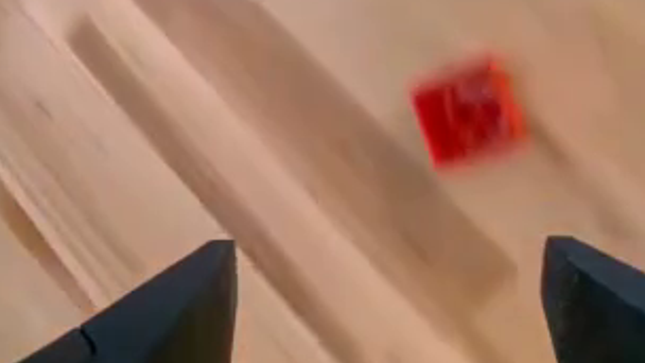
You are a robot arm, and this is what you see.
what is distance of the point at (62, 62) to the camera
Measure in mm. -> 352 millimetres
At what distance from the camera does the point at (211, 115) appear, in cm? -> 31.4 centimetres
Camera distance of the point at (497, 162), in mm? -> 258 millimetres
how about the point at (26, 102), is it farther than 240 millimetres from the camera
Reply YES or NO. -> YES
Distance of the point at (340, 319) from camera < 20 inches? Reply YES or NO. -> YES
